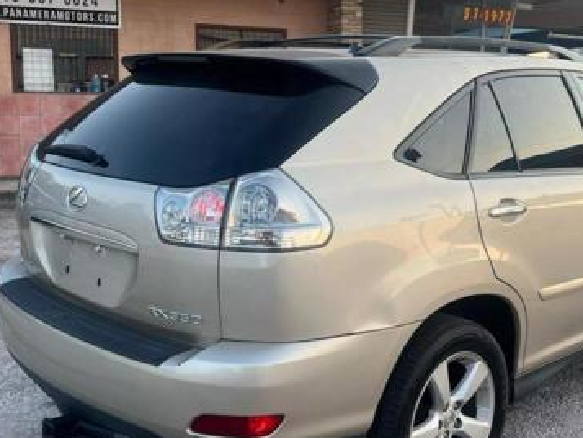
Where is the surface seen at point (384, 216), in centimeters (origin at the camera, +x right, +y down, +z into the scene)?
(31, -1, 263)

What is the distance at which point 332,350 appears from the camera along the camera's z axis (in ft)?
8.19

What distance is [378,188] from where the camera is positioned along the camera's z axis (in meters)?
2.67

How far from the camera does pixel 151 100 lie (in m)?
3.10

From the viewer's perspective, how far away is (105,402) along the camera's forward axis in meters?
2.66

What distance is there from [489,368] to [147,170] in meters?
1.50

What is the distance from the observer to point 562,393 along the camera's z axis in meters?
4.20

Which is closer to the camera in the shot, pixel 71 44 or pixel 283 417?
pixel 283 417

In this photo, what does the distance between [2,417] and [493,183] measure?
8.48 feet

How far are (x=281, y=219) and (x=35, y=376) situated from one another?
1245 millimetres

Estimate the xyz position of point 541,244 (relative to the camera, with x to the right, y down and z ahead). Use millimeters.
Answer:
(1029, 104, 3237)

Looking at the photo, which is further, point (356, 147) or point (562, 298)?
point (562, 298)

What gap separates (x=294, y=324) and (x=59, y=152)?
4.28 feet

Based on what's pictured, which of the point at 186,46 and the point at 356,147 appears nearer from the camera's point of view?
the point at 356,147

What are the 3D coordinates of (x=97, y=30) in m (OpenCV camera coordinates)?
(-2.72, -2.65, 11.58)

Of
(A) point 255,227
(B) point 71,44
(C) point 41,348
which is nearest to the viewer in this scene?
(A) point 255,227

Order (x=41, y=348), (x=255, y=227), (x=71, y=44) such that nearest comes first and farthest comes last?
1. (x=255, y=227)
2. (x=41, y=348)
3. (x=71, y=44)

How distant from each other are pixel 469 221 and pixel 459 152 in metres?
0.29

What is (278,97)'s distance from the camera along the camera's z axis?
2761mm

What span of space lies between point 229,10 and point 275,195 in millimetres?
10052

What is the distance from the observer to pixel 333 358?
250cm

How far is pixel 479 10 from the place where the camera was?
42.1 feet

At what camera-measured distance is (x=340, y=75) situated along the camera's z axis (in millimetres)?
2814
